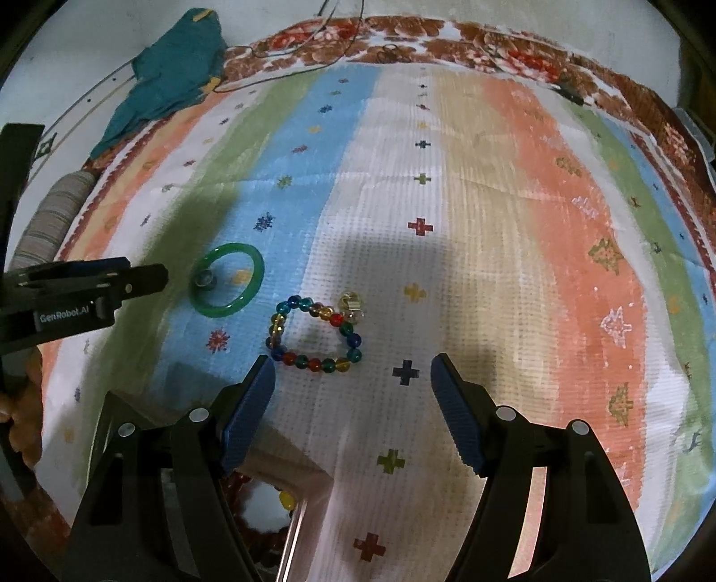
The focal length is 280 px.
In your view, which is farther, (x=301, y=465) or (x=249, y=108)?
(x=249, y=108)

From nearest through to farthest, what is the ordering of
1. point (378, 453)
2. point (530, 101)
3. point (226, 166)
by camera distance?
point (378, 453), point (226, 166), point (530, 101)

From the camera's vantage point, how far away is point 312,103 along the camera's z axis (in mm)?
354

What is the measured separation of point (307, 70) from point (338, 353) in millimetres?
594

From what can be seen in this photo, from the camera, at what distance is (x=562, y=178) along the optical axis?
0.753 ft

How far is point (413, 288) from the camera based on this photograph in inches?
7.50

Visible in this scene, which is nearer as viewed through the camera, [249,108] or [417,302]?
[417,302]

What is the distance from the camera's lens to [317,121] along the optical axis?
321 mm

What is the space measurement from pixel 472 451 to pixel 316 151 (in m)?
0.310

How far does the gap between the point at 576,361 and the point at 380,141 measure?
11.35 inches

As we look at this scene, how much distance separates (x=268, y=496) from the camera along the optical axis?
0.133 meters

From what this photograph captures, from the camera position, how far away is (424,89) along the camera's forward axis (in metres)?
0.349

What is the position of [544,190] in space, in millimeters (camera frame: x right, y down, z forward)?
(192, -105, 221)

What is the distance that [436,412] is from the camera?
0.151 metres

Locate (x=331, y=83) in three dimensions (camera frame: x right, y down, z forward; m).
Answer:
(-0.046, -0.376, 0.389)

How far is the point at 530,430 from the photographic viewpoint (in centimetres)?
6.4

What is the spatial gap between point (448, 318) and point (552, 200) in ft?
0.587

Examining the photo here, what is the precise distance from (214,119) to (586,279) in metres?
0.595

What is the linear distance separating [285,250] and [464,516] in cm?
23.5

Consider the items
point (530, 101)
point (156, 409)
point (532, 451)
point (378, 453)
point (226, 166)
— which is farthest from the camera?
point (530, 101)

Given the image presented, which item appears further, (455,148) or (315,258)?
(455,148)

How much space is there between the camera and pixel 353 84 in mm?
376

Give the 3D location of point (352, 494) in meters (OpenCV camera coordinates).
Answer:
(-0.003, 0.119, 0.131)
